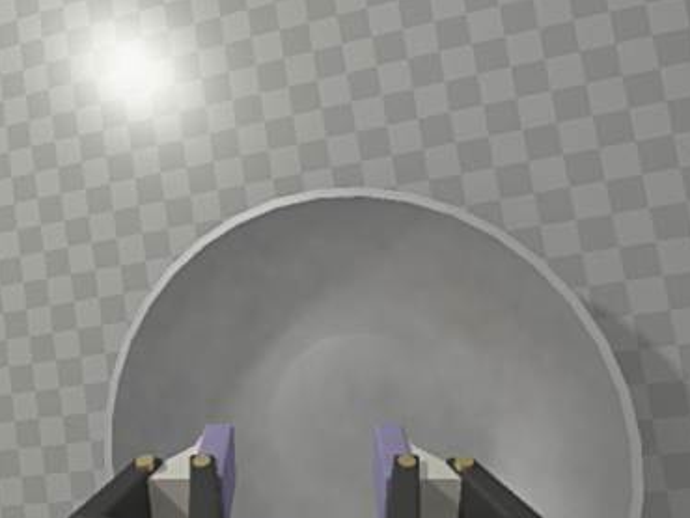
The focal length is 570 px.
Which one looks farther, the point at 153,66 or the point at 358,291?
the point at 153,66

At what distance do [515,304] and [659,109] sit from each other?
9.6cm

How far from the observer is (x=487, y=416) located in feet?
0.743

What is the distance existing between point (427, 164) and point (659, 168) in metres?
0.086

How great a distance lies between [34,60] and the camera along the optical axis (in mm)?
264

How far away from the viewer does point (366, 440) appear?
0.765ft

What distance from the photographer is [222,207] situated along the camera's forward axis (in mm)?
249

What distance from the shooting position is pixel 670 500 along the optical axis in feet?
0.729

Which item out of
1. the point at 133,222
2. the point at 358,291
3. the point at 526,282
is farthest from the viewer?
the point at 133,222

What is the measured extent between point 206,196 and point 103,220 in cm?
5.2

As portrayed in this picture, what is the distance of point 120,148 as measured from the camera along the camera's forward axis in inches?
10.09

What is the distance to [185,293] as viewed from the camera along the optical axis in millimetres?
216

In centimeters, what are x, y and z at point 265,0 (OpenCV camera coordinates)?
(-3.6, -11.6, 24.9)

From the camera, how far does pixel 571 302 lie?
7.32 inches

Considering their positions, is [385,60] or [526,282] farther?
[385,60]

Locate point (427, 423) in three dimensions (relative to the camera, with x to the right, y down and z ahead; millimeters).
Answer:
(32, 66, 230)

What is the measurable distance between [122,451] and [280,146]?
140 mm
